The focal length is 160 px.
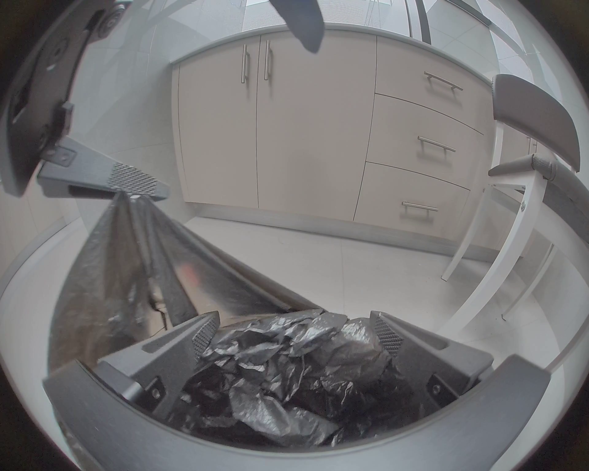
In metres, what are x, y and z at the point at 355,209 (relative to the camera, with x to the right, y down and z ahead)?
(0.227, -0.100, 0.559)

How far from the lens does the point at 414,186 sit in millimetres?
458

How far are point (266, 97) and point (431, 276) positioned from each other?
34.71 inches

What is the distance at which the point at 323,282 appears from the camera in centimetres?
46.7

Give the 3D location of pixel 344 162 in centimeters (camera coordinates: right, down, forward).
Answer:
(16.8, -24.6, 48.2)

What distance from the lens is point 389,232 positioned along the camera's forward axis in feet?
2.00

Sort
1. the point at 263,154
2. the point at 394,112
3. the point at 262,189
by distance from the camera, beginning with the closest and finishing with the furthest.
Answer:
the point at 394,112, the point at 263,154, the point at 262,189

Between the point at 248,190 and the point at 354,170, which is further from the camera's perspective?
the point at 248,190

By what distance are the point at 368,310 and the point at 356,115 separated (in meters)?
0.58

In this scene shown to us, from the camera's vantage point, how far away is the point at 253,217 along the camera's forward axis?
28.92 inches

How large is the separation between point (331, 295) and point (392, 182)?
426 mm

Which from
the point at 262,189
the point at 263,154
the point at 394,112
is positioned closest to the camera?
the point at 394,112

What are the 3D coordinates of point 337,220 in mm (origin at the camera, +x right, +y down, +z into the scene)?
(180, -69, 637)

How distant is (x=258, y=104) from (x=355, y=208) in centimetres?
50.4

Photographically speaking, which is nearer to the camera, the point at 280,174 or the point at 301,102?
the point at 301,102

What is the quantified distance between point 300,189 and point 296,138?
0.18m

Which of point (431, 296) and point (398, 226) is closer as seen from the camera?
point (431, 296)

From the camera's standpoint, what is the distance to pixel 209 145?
1.751 ft

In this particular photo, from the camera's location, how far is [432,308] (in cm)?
36.4

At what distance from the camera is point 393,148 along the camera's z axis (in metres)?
0.42

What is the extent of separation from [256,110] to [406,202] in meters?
0.62

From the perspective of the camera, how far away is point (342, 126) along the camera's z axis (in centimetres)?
42.2

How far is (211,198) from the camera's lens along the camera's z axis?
0.67 m
